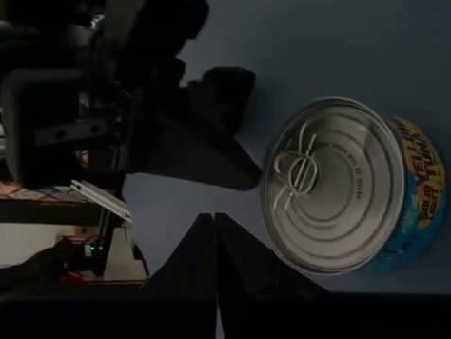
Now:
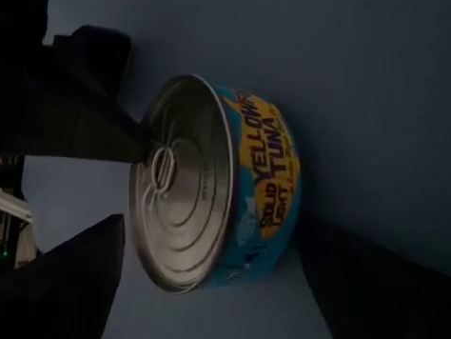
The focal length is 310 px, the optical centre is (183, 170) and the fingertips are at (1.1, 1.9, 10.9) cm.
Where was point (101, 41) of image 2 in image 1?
[229, 80]
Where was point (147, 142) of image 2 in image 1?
[277, 154]
